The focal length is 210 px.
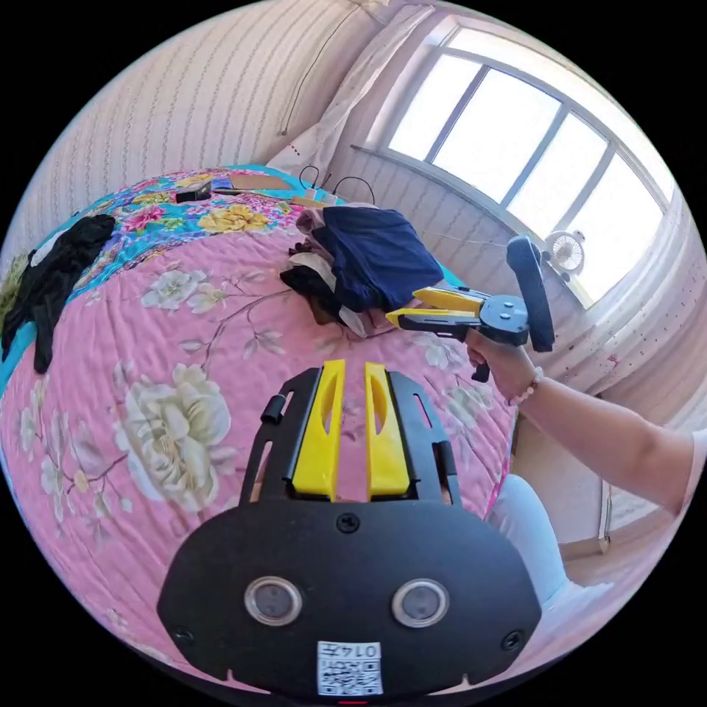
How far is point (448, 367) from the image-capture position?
1.462 ft

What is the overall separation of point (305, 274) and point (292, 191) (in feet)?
2.714

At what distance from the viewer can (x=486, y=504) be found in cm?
29.8

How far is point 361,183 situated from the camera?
4.350 ft

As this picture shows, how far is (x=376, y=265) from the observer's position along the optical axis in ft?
1.235

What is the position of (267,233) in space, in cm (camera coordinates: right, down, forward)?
(-25.7, -37.5, 51.0)

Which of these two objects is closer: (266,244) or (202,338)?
(202,338)

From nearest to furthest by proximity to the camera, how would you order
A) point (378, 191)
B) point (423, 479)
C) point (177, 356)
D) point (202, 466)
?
point (423, 479) → point (202, 466) → point (177, 356) → point (378, 191)

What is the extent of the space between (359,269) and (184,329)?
1.060ft

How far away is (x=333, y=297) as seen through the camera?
38.7 centimetres

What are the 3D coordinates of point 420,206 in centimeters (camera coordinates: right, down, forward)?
(46.1, -109.9, 119.6)

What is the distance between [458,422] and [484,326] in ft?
0.830

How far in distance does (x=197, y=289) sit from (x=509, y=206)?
1768 mm

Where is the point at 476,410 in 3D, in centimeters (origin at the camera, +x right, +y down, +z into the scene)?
(26.5, 10.8, 40.3)

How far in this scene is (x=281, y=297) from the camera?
37.7 cm

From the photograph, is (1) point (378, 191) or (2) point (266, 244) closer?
(2) point (266, 244)

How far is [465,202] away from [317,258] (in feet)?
4.241

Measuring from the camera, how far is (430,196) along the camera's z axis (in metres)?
1.113

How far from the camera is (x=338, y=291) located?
36.8 cm

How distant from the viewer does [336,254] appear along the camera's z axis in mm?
380

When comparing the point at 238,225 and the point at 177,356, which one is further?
the point at 238,225

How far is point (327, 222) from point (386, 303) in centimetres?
22.9

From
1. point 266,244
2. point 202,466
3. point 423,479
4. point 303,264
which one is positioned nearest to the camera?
point 423,479
